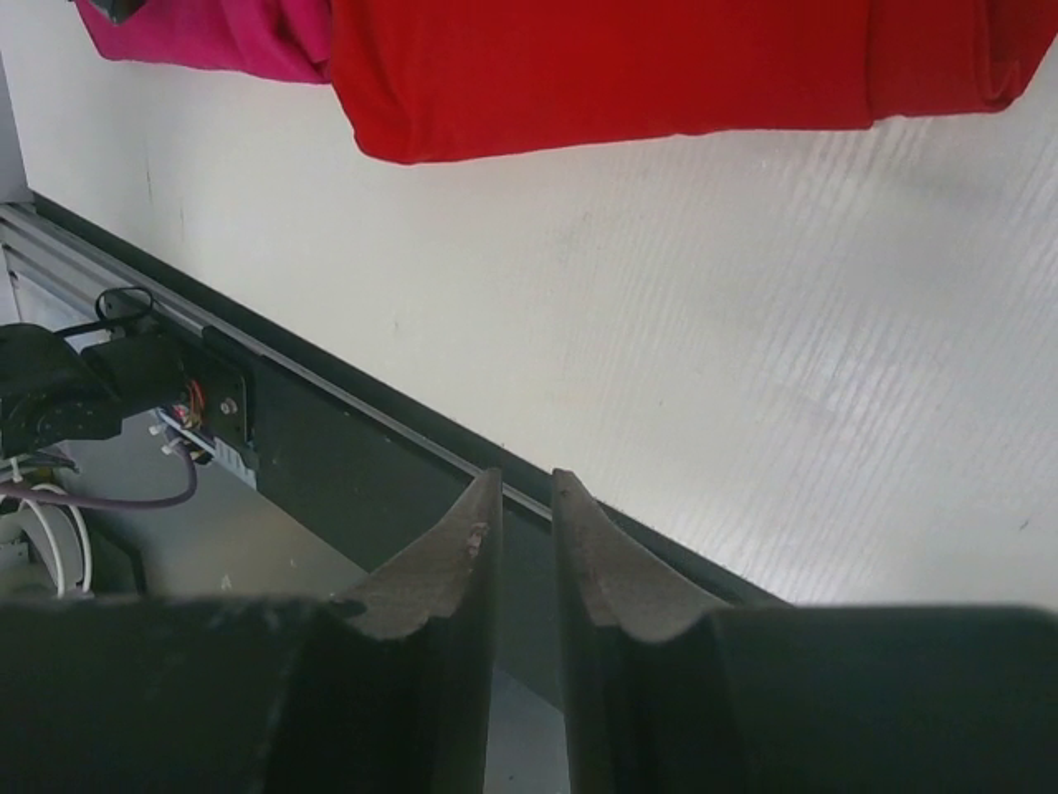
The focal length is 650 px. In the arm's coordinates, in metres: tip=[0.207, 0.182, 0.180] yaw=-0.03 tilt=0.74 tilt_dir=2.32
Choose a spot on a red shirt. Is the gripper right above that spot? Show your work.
Red shirt: at (630, 66)
Where the gripper would land: (735, 316)
Gap right in the picture ≈ -0.038 m
Gap up in the picture ≈ 0.098 m
Picture right, in the arm's axes = (cos(yaw), sin(yaw)) = (cos(-0.03), sin(-0.03)) = (1.000, -0.030)
Picture up, in the arm's axes = (-sin(yaw), cos(yaw)) = (0.030, 1.000)
Move = gap right × picture right + gap up × picture up = -0.038 × (1.000, -0.030) + 0.098 × (0.030, 1.000) = (-0.035, 0.099) m
New position = tip + move = (0.207, 0.182) + (-0.035, 0.099) = (0.172, 0.281) m
Length of the move = √((-0.035)² + 0.099²) = 0.105 m
Lined up (within 0.02 m)? 0.105 ≥ 0.02, so no
